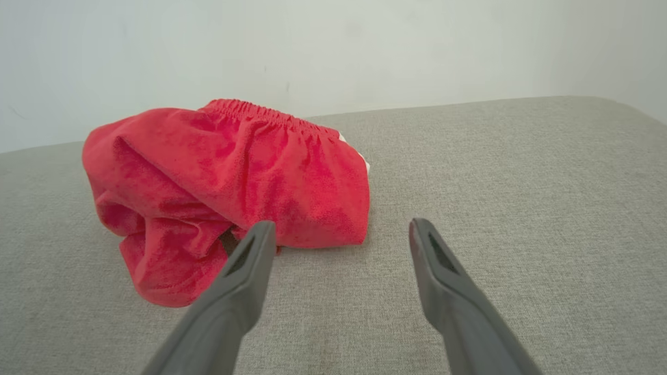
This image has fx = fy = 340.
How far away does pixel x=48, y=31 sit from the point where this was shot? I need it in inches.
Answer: 25.4
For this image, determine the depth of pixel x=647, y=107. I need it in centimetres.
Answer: 59.5
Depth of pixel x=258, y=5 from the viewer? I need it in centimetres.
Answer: 59.2
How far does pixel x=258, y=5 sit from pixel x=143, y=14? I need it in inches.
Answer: 8.1
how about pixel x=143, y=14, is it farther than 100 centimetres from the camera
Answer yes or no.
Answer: No
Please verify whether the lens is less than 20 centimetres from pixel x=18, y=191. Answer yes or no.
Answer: No
